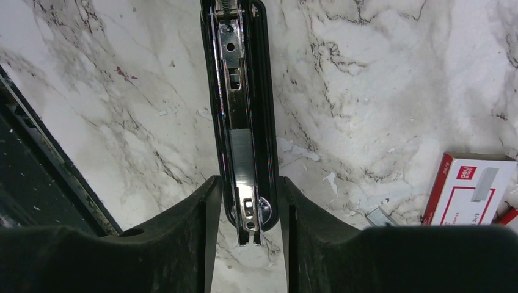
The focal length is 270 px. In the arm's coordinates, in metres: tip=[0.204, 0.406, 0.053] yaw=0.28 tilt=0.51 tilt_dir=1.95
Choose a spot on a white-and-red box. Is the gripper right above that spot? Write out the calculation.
White-and-red box: pixel (473, 174)
Where the gripper would land: (252, 173)
Gap right in the picture ≈ 0.141 m
Gap up in the picture ≈ -0.007 m
Picture right, in the arm's axes = (cos(yaw), sin(yaw)) = (cos(0.28), sin(0.28)) = (0.961, 0.276)
Picture up, in the arm's axes = (-sin(yaw), cos(yaw)) = (-0.276, 0.961)
Move = gap right × picture right + gap up × picture up = 0.141 × (0.961, 0.276) + (-0.007) × (-0.276, 0.961) = (0.137, 0.032) m
Target = tip + move = (0.204, 0.406) + (0.137, 0.032) = (0.341, 0.438) m
Distance to move = √(0.137² + 0.032²) = 0.141 m
Lined up (within 0.02 m)? 0.141 ≥ 0.02, so no
